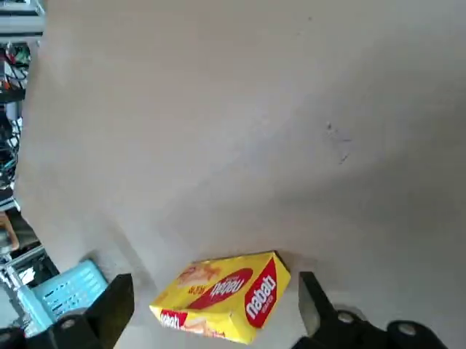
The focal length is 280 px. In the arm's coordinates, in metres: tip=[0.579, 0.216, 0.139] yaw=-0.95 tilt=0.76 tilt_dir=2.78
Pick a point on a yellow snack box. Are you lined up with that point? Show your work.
Yellow snack box: pixel (226, 297)
Where the gripper would land if it went straight down: (321, 177)
Offset right in the picture ≈ -0.056 m
Offset up in the picture ≈ -0.137 m
Picture right, in the arm's axes = (cos(yaw), sin(yaw)) = (cos(-0.95), sin(-0.95)) = (0.582, -0.813)
Picture up, in the arm's axes = (-sin(yaw), cos(yaw)) = (0.813, 0.582)
Move = offset right × picture right + offset up × picture up = -0.056 × (0.582, -0.813) + (-0.137) × (0.813, 0.582) = (-0.144, -0.034) m
New position = tip + move = (0.579, 0.216) + (-0.144, -0.034) = (0.435, 0.182) m
Distance to move = √((-0.144)² + (-0.034)²) = 0.148 m
Lined up (within 0.02 m)? 0.148 ≥ 0.02, so no
